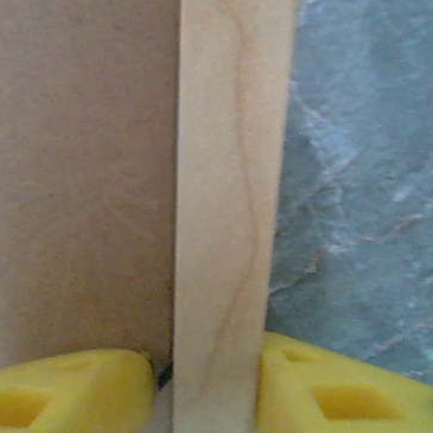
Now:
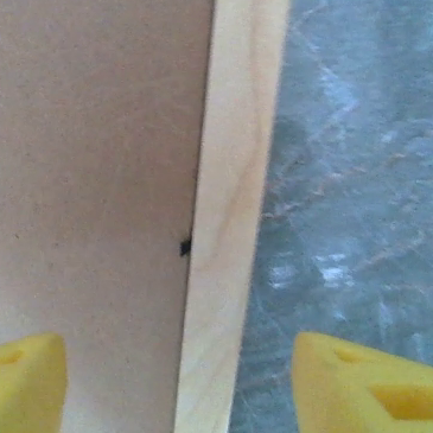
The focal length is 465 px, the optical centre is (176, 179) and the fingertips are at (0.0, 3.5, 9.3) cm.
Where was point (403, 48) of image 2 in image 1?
[419, 75]
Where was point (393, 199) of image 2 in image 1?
[409, 271]
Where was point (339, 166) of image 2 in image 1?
[337, 236]
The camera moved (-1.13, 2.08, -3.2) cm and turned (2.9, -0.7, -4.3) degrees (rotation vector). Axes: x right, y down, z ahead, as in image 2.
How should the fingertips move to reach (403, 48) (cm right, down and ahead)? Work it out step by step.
In image 1: (419, 75)
Lens distortion: small
Corrected for the turn = (419, 75) rotated by (-2.9, 0.7, 4.3) degrees = (430, 117)
Shift in y = 117 − 48 = 69 px
Pixels from centre = 117 − 179 = -62 px
Depth = (focal length × move down − pixels from centre × move ahead) ÷ shift = (465 × 2.08 − (-62) × (-3.2)) ÷ 69 = (967.2 − 198.4) ÷ 69 = 768.8 ÷ 69 = 11.1 cm
Right of the camera = (x − centre x) × depth ÷ focal length = (403 − 176) × 11.1 ÷ 465 = 5.4 cm
Down from the camera = (y − centre y) × depth ÷ focal length = (48 − 179) × 11.1 ÷ 465 = -3.1 cm
From the fingertips = (right, down, depth) − fingertips = (5.4, -3.1, 11.1) − (0.0, 3.5, 9.3) = (5.4, -6.6, 1.8) cm
Is that point where the fingertips would close? no
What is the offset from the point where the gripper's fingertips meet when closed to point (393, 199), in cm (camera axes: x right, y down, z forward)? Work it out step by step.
In image 1: (409, 271)
Lens distortion: small
Corrected for the turn = (409, 271) rotated by (-2.9, 0.7, 4.3) degrees = (410, 314)
Shift in y = 314 − 199 = 115 px
Pixels from centre = 314 − 179 = 135 px
Depth = (focal length × move down − pixels from centre × move ahead) ÷ shift = (465 × 2.08 − 135 × (-3.2)) ÷ 115 = (967.2 − (-432)) ÷ 115 = 1399.2 ÷ 115 = 12.2 cm
Right of the camera = (x − centre x) × depth ÷ focal length = (393 − 176) × 12.2 ÷ 465 = 5.7 cm
Down from the camera = (y − centre y) × depth ÷ focal length = (199 − 179) × 12.2 ÷ 465 = 0.5 cm
From the fingertips = (right, down, depth) − fingertips = (5.7, 0.5, 12.2) − (0.0, 3.5, 9.3) = (5.7, -3.0, 2.9) cm
Is that point where the fingertips would close? no
